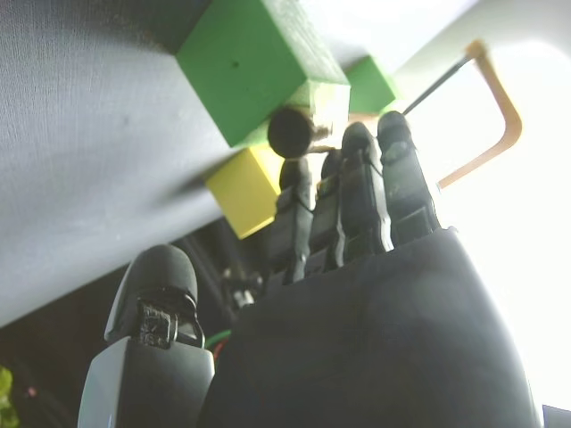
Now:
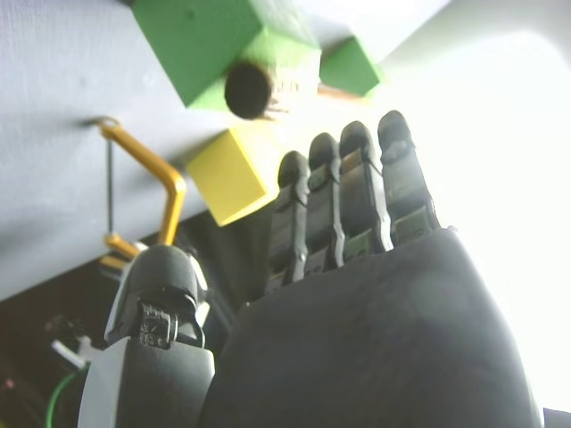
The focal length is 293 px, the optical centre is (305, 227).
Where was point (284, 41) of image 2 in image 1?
[321, 84]
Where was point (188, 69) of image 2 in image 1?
[233, 114]
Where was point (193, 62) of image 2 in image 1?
[237, 108]
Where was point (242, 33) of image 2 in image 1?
[286, 83]
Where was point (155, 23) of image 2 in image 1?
[200, 70]
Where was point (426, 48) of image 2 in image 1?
[437, 59]
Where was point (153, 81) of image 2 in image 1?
[186, 113]
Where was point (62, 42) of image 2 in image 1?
[113, 89]
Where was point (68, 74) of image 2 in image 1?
[114, 115]
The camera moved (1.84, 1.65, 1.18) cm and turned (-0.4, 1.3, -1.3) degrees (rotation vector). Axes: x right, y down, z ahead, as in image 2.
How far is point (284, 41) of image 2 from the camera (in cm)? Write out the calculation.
Match in image 1: (321, 84)
Lens distortion: small
With the camera's turn undone = (321, 84) rotated by (0.4, -1.3, 1.3) degrees = (318, 82)
Parallax in y = 82 − 41 = 41 px
Pixels from centre = 82 − 227 = -145 px
Depth = (focal length × move down − pixels from centre × move ahead) ÷ parallax = (293 × 1.65 − (-145) × 1.18) ÷ 41 = (483.45 − (-171.1)) ÷ 41 = 654.55 ÷ 41 = 16.0 cm
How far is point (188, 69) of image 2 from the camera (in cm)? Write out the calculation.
Match in image 1: (233, 114)
Lens distortion: small
With the camera's turn undone = (233, 114) rotated by (0.4, -1.3, 1.3) degrees = (228, 109)
Parallax in x = 228 − 188 = 40 px
Pixels from centre = 228 − 305 = -77 px
Depth = (focal length × move right − pixels from centre × move ahead) ÷ parallax = (293 × 1.84 − (-77) × 1.18) ÷ 40 = (539.12 − (-90.86)) ÷ 40 = 629.98 ÷ 40 = 15.7 cm
